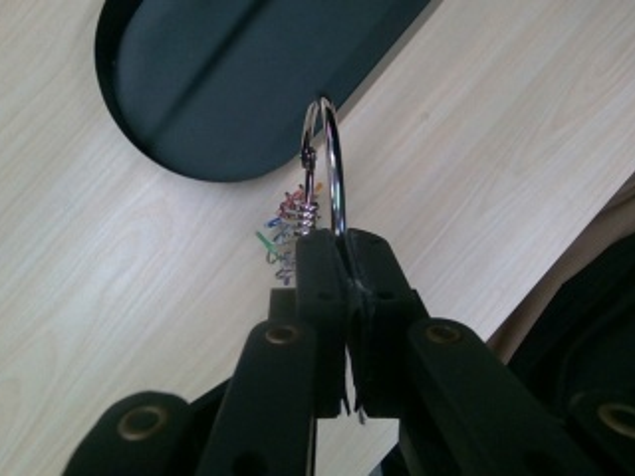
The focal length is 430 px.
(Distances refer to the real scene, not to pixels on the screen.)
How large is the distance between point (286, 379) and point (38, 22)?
324mm

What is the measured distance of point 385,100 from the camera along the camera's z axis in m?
0.309

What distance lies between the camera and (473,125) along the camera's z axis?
1.045 ft

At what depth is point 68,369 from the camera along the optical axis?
300 millimetres

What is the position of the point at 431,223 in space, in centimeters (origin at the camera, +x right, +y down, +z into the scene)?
(8.3, -1.1, 32.1)

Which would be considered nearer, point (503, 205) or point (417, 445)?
point (417, 445)

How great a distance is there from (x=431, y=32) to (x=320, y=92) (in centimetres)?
9.0

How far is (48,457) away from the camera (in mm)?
304

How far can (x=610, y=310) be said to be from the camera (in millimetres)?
375

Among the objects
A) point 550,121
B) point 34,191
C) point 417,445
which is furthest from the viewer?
point 550,121

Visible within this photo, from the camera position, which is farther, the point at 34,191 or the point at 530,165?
the point at 530,165

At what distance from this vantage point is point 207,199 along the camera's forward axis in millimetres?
300

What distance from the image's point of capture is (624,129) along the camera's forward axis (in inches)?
13.07

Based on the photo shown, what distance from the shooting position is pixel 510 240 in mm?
329

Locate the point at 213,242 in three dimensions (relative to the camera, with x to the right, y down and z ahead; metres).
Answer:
(-0.074, 0.004, 0.304)

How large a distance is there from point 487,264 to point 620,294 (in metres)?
0.144

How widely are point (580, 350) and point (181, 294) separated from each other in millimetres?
335
